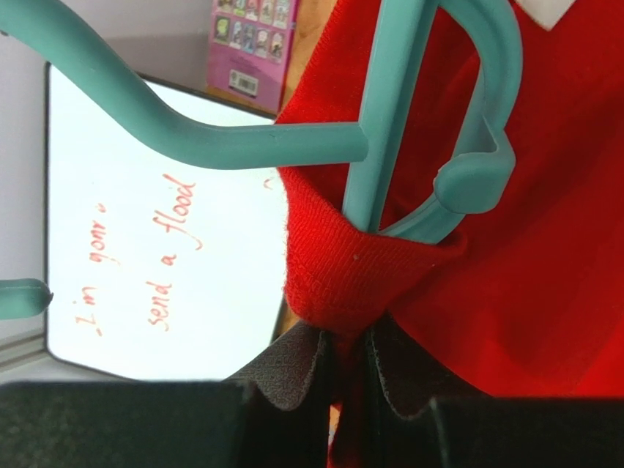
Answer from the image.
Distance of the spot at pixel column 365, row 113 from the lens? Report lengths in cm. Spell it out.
nine centimetres
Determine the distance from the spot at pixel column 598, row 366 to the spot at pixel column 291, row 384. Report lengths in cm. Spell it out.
thirteen centimetres
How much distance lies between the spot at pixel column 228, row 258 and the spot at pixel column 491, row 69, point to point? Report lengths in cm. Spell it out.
fifty centimetres
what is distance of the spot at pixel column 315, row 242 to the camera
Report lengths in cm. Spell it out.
ten centimetres
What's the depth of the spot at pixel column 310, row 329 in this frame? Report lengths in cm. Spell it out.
ten centimetres
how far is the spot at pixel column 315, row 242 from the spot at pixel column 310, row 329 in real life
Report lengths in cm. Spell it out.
two centimetres
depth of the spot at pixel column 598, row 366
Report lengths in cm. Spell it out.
fifteen centimetres
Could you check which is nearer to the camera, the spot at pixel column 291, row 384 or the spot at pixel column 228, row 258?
the spot at pixel column 291, row 384
